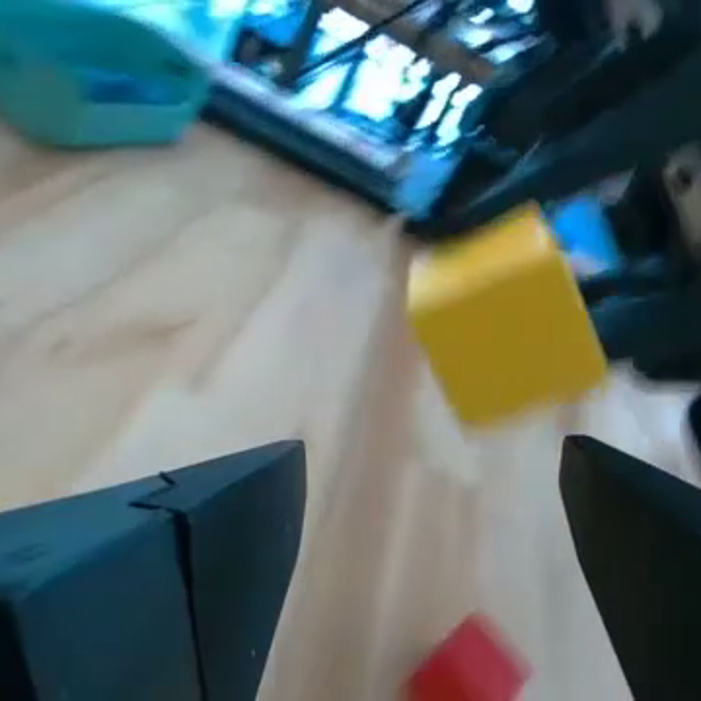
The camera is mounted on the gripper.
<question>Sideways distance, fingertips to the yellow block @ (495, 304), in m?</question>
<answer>Probably 0.012 metres to the right.</answer>
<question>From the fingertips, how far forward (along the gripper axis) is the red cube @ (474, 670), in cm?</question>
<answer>The red cube @ (474, 670): 7.8 centimetres.</answer>
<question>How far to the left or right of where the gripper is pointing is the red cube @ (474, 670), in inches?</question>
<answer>1.0 inches to the right to line up with the red cube @ (474, 670).</answer>
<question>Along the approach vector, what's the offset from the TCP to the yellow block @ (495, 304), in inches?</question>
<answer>Still 0.6 inches.</answer>
